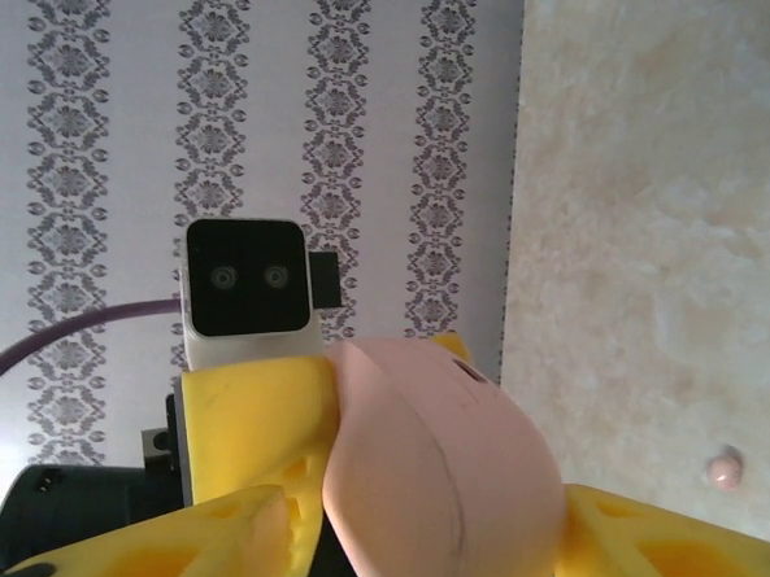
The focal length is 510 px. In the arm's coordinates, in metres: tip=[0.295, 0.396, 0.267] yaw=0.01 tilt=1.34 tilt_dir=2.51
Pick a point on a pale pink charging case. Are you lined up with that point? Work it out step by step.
Pale pink charging case: at (435, 480)
Spot straight below the gripper: (419, 509)
Error right in the image ≈ 0.016 m
Error up in the image ≈ 0.007 m
Image right, in the arm's axes = (cos(yaw), sin(yaw)) = (cos(0.01), sin(0.01)) = (1.000, 0.010)
Image up, in the arm's axes = (-sin(yaw), cos(yaw)) = (-0.010, 1.000)
Move = error right × image right + error up × image up = 0.016 × (1.000, 0.010) + 0.007 × (-0.010, 1.000) = (0.016, 0.007) m
New position = tip + move = (0.295, 0.396) + (0.016, 0.007) = (0.311, 0.403) m
Length of the move = √(0.016² + 0.007²) = 0.017 m
Lined up (within 0.02 m)? 0.017 < 0.02, so yes
